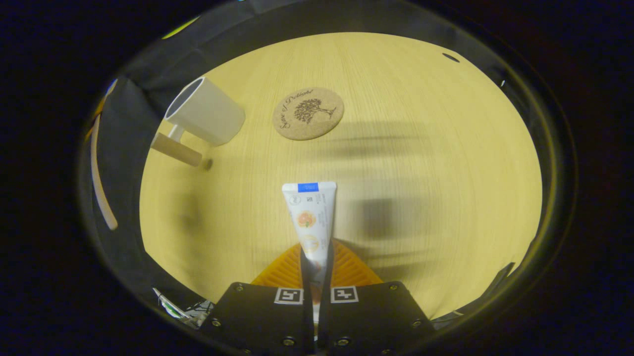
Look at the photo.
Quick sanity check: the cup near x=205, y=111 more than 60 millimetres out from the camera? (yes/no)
yes
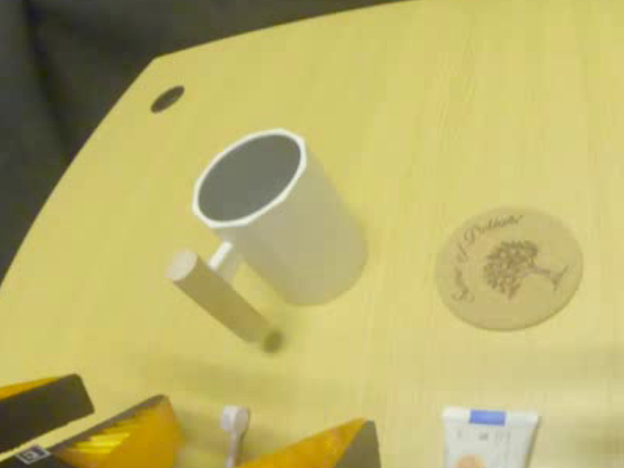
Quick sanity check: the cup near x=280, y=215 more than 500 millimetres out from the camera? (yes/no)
no
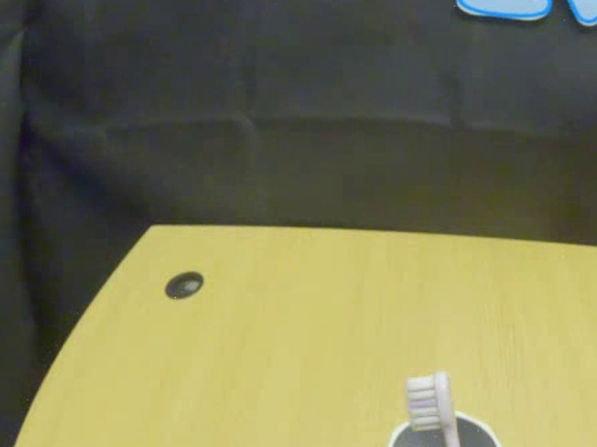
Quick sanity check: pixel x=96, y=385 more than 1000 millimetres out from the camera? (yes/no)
no
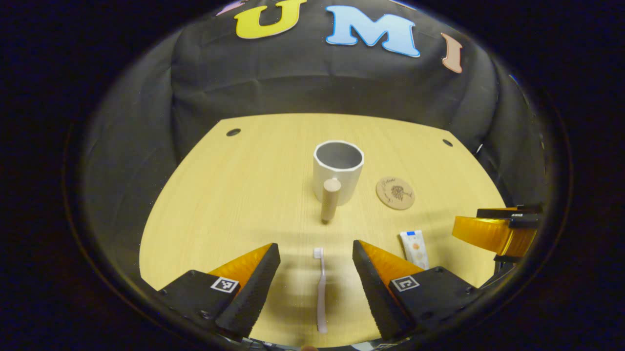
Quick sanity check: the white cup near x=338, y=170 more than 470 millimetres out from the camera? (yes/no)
no
